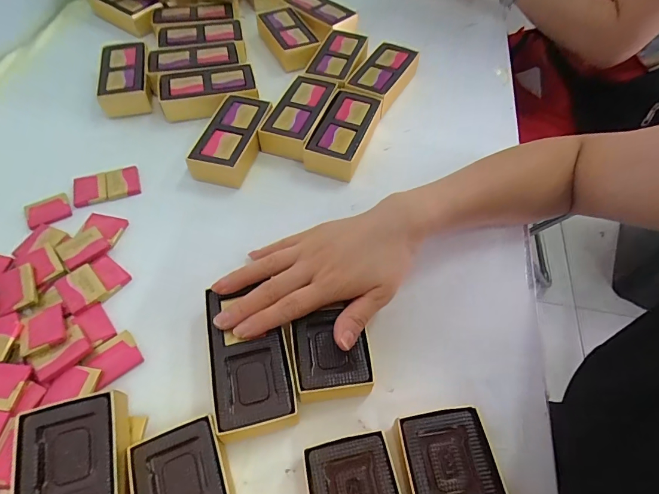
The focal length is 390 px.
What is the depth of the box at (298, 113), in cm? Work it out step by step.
Opposite edges: (314, 78), (275, 155)
Real size ≈ 10.3 cm
Apparent size = √((314 − 275)² + (155 − 78)²) = 86 px
Distance = focal length × real size / apparent size = 390 × 10.3 / 86 = 46.7 cm
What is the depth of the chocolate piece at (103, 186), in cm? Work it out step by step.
Opposite edges: (73, 194), (139, 179)
Real size ≈ 7.2 cm
Apparent size = √((139 − 73)² + (194 − 179)²) = 68 px
Distance = focal length × real size / apparent size = 390 × 7.2 / 68 = 41.3 cm
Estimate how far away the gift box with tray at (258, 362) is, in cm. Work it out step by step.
Opposite edges: (243, 289), (258, 433)
Real size ≈ 11.1 cm
Apparent size = √((258 − 243)² + (433 − 289)²) = 145 px
Distance = focal length × real size / apparent size = 390 × 11.1 / 145 = 29.9 cm
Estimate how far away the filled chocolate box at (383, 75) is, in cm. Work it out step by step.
Opposite edges: (347, 86), (418, 52)
Real size ≈ 10.3 cm
Apparent size = √((418 − 347)² + (86 − 52)²) = 79 px
Distance = focal length × real size / apparent size = 390 × 10.3 / 79 = 50.8 cm
